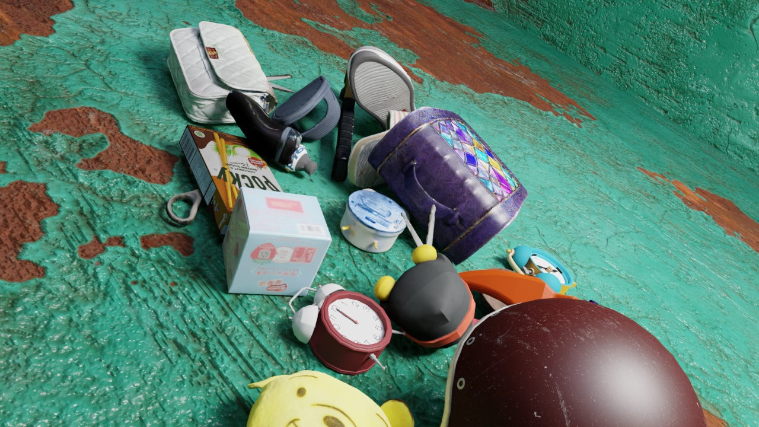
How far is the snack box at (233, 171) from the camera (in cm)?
71.5
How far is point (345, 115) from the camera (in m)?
0.950
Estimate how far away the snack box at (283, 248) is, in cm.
61.5
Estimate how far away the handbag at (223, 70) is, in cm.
87.3
